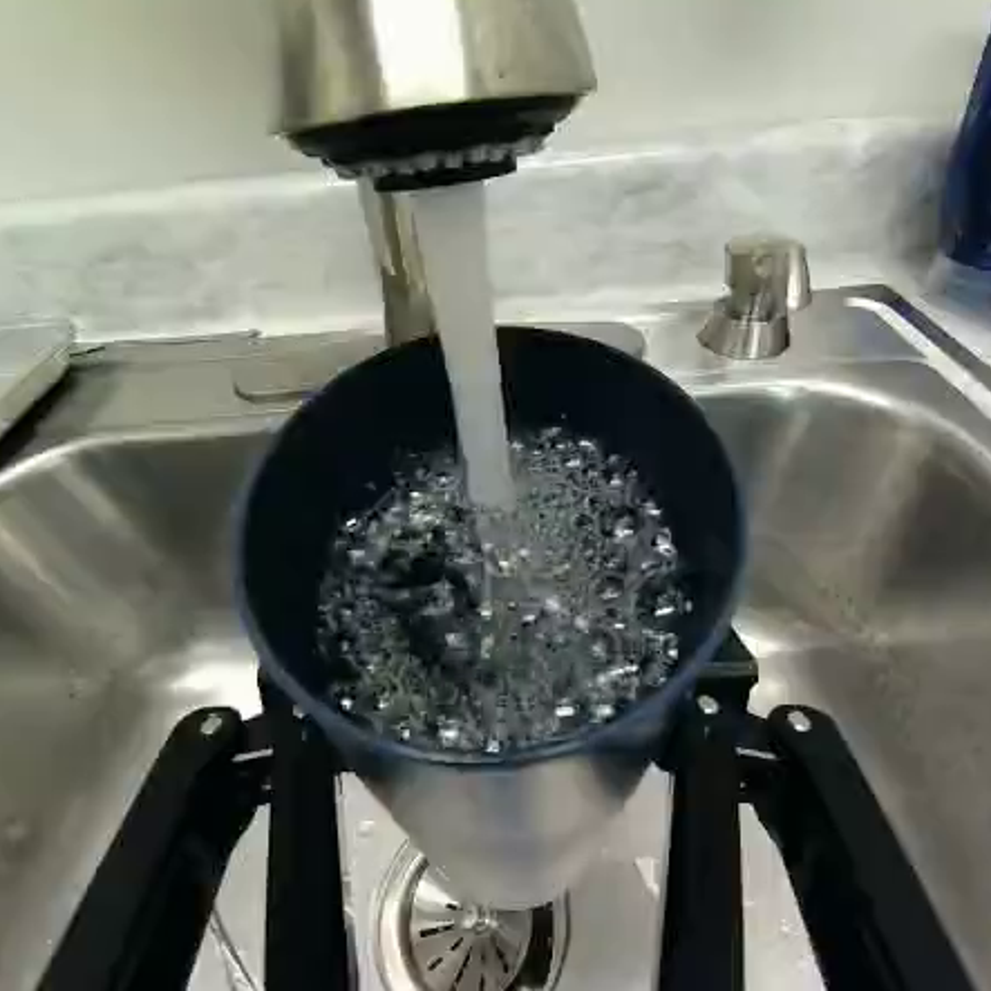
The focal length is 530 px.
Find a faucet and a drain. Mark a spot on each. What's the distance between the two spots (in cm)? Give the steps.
Faucet: pixel (432, 57), depth ~ 6.9 cm
Drain: pixel (439, 940), depth ~ 29.6 cm
Gap in the image plane ~ 31.9 cm
Depth gap = 29.6 - 6.9 = 22.7 cm
Distance = sqrt(gap in the image plane**2 + depth gap**2) = sqrt(31.9**2 + 22.7**2) = 39.2 cm
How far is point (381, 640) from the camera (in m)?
0.123
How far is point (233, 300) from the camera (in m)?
0.380
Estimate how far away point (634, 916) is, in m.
0.288
